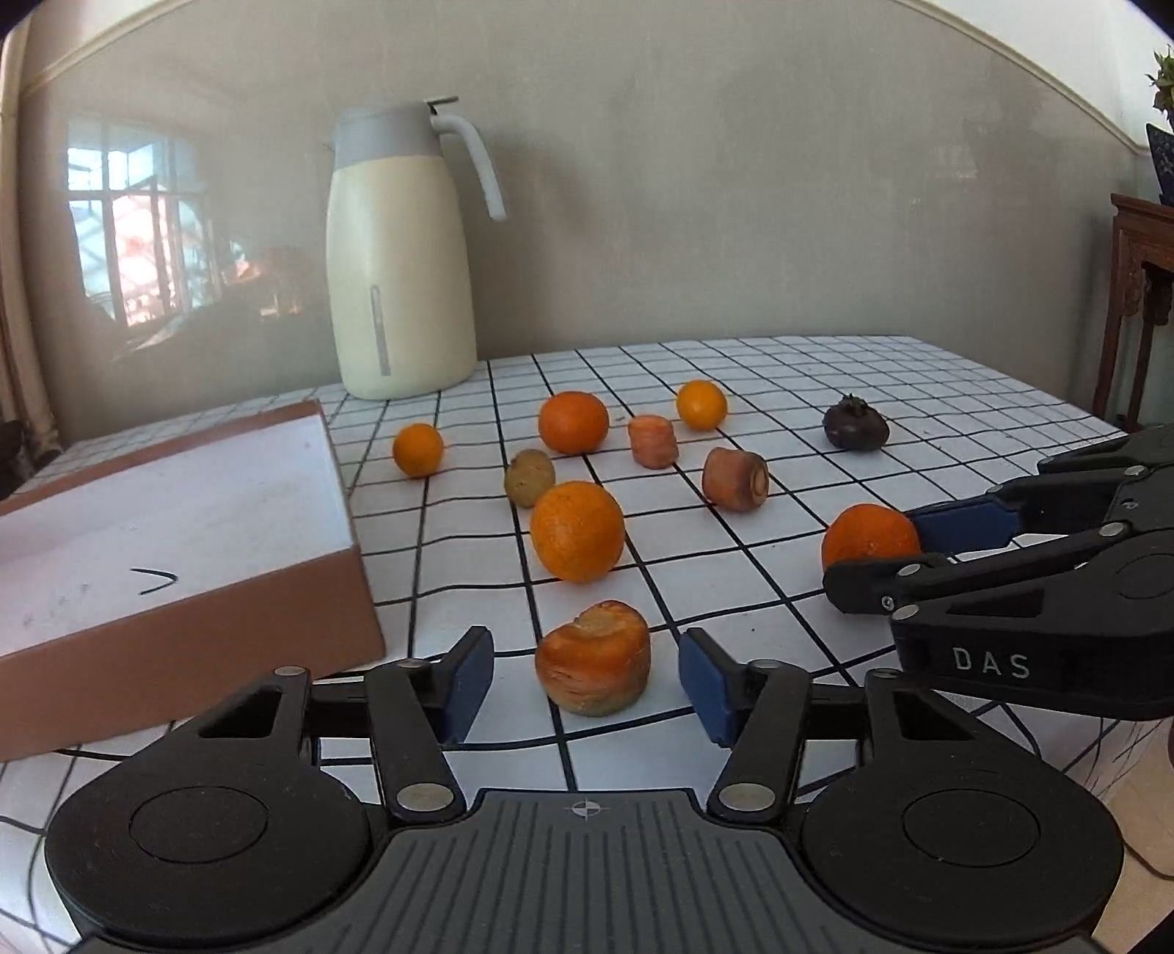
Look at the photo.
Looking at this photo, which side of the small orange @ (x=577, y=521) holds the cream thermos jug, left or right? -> left
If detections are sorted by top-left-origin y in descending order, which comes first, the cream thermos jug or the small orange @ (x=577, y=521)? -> the small orange
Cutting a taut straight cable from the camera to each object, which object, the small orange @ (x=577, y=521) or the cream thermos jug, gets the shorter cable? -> the small orange
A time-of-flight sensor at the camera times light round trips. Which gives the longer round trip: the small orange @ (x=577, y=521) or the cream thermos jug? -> the cream thermos jug
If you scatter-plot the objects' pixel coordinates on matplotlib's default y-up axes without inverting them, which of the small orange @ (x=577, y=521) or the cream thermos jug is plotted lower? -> the cream thermos jug
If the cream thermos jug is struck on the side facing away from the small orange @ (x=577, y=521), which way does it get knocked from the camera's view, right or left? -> right
